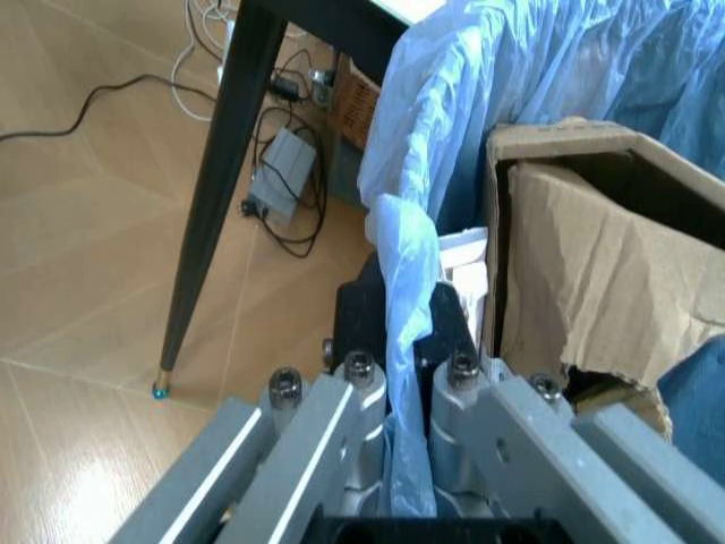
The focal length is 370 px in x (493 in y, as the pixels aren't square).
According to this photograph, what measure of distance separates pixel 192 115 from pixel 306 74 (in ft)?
1.535

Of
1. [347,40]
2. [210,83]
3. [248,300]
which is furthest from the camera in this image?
[210,83]

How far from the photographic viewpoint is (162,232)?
93.9cm

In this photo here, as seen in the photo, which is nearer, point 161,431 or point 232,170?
point 232,170

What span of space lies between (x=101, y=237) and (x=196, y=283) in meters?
0.482

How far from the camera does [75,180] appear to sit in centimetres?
89.8

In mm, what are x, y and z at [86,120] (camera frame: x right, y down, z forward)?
(-731, -315, 974)

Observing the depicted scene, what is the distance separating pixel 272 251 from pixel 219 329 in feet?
0.769

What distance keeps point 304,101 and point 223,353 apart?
0.792m

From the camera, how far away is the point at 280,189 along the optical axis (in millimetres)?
1094

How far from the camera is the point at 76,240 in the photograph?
84.6 centimetres

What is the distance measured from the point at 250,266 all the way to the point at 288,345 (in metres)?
0.195

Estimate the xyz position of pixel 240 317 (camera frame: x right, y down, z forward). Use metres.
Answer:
(-0.303, 0.078, 0.937)

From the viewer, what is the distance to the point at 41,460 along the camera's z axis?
67.2cm

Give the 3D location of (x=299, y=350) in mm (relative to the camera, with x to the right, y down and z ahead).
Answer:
(-158, 145, 970)

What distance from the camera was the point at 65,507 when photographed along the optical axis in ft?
2.166

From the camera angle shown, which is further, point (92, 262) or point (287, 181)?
point (287, 181)

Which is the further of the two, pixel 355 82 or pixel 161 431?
pixel 355 82

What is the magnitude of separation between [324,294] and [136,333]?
1.557ft

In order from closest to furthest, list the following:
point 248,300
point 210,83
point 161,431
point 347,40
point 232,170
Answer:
1. point 347,40
2. point 232,170
3. point 161,431
4. point 248,300
5. point 210,83

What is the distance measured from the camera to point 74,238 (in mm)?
845

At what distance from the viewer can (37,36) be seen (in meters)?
1.011

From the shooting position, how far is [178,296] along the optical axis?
1.918 feet
